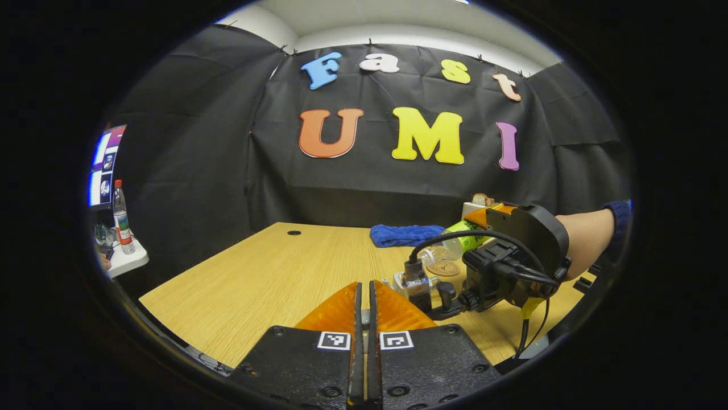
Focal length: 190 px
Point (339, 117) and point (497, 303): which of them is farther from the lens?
That would be point (339, 117).
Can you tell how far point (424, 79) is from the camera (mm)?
709 millimetres or so.
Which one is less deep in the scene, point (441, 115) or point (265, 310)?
Closer: point (265, 310)
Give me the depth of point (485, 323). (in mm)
Looks like 180 millimetres.
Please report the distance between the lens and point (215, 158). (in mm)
Looks like 568 millimetres.
